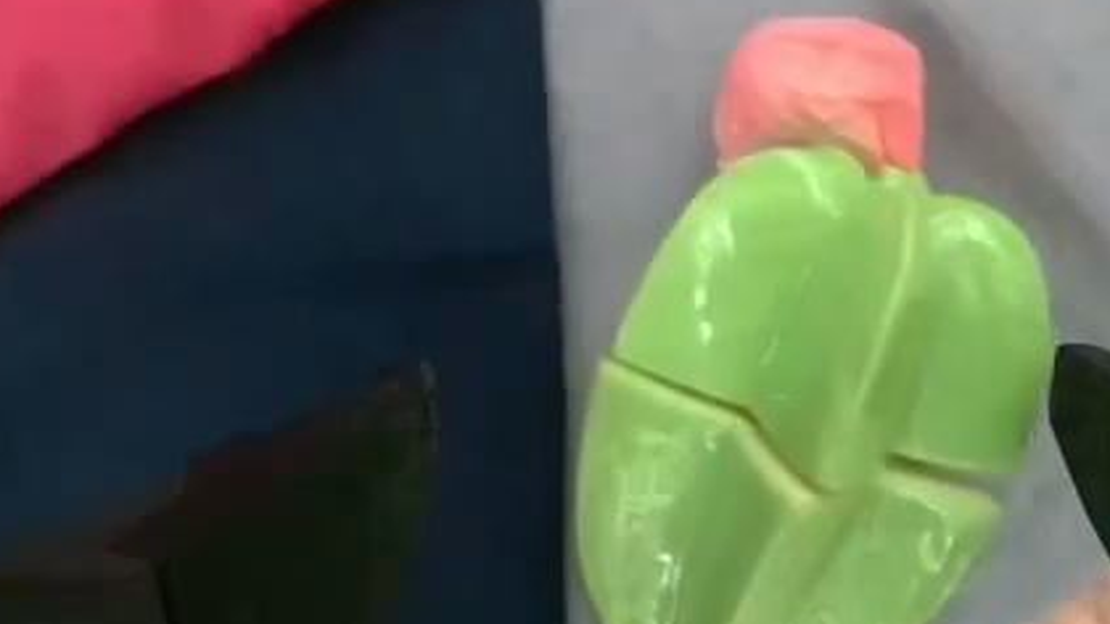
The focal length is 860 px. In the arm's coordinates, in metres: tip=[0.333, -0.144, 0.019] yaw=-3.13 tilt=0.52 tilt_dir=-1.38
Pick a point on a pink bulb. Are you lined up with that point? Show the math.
Pink bulb: pixel (820, 91)
Where the gripper would land: (740, 388)
Offset right in the image ~ 0.011 m
Offset up in the image ~ 0.041 m
Image right, in the arm's axes = (cos(yaw), sin(yaw)) = (cos(-3.13), sin(-3.13)) = (-1.000, -0.012)
Image up, in the arm's axes = (-sin(yaw), cos(yaw)) = (0.012, -1.000)
Move = offset right * image right + offset up * image up = 0.011 * (-1.000, -0.012) + 0.041 * (0.012, -1.000) = (-0.011, -0.041) m
Goal = tip + move = (0.333, -0.144) + (-0.011, -0.041) = (0.322, -0.185) m
Distance to move = sqrt((-0.011)**2 + (-0.041)**2) = 0.042 m
Lined up (within 0.02 m)? 0.042 >= 0.02, so no
